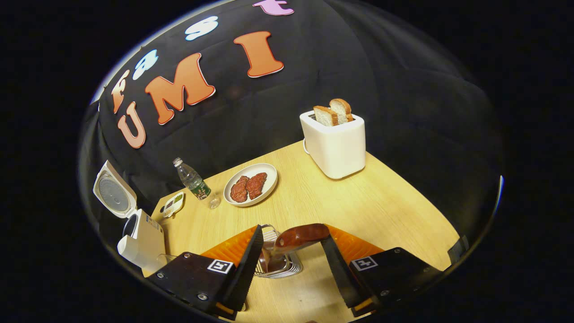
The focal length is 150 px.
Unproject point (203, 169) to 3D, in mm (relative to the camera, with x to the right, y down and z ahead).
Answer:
(-466, 29, 698)

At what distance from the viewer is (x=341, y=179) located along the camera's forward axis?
1.211 feet

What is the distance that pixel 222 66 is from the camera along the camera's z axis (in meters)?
0.43

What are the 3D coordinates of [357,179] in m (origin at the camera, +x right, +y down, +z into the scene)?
(0.183, 0.045, 0.349)

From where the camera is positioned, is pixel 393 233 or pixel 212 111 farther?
pixel 212 111

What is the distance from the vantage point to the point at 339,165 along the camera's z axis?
338 mm

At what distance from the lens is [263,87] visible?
535mm

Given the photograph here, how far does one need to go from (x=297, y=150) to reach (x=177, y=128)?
23.95 inches

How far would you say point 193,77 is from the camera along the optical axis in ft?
1.37

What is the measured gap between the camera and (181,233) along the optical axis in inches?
13.77

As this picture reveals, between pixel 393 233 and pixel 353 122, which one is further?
pixel 353 122

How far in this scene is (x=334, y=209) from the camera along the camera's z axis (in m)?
0.30

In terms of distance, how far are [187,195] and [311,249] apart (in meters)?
0.65

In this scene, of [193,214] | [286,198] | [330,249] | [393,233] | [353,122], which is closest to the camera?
[330,249]

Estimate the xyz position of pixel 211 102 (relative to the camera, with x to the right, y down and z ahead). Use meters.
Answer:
(-0.339, -0.316, 0.517)

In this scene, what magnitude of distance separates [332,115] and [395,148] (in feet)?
2.04

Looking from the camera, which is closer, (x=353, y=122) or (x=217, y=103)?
(x=353, y=122)

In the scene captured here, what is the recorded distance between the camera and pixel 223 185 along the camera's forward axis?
0.54 metres

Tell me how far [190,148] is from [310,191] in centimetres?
64.2

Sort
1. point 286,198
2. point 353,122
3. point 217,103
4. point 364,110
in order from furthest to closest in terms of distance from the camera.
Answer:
point 364,110 → point 217,103 → point 286,198 → point 353,122

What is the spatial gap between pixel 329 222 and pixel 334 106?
0.33m

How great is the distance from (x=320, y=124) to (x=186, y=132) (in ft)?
2.06

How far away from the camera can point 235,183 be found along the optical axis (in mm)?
491
